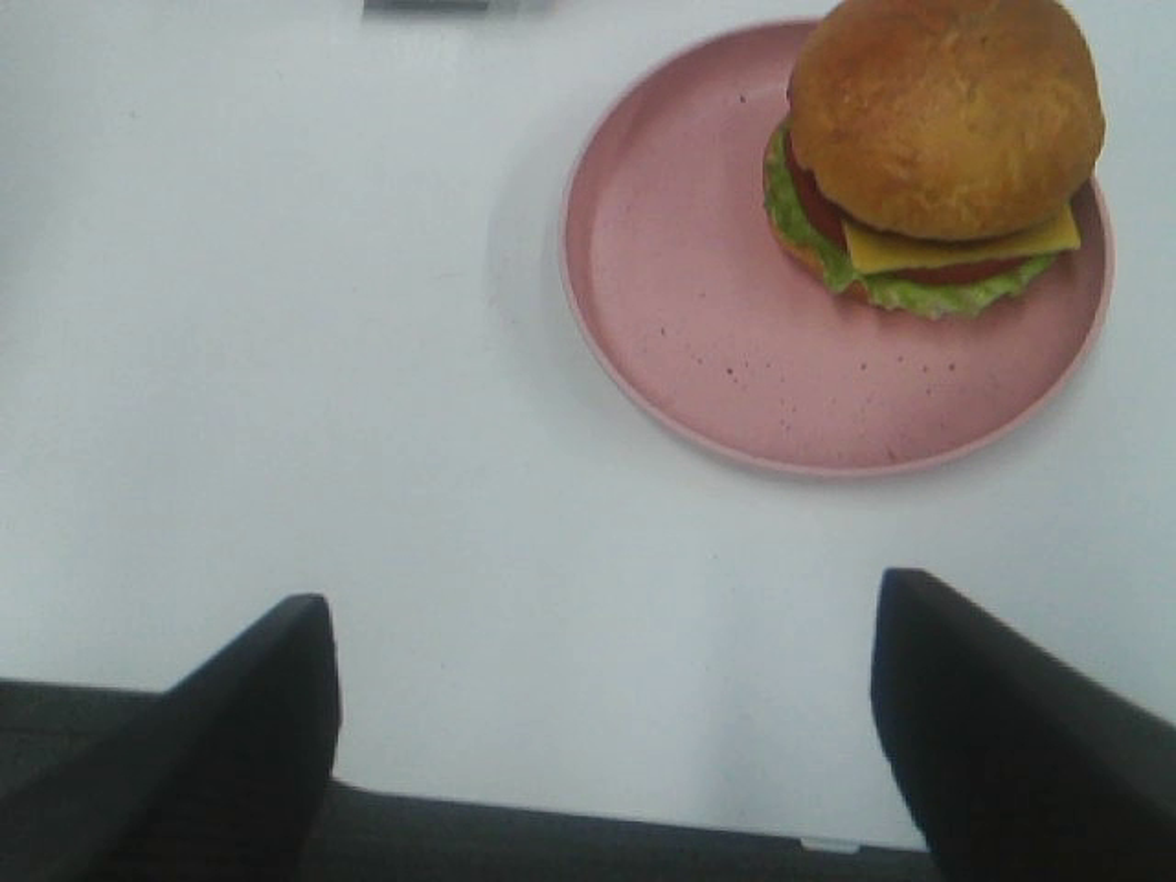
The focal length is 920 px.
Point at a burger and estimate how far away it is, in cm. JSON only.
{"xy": [932, 151], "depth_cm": 30.1}
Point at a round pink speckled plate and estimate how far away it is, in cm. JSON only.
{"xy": [781, 375], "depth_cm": 36.8}
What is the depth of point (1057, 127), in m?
0.295
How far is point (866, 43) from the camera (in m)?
0.311
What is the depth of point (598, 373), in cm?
37.4
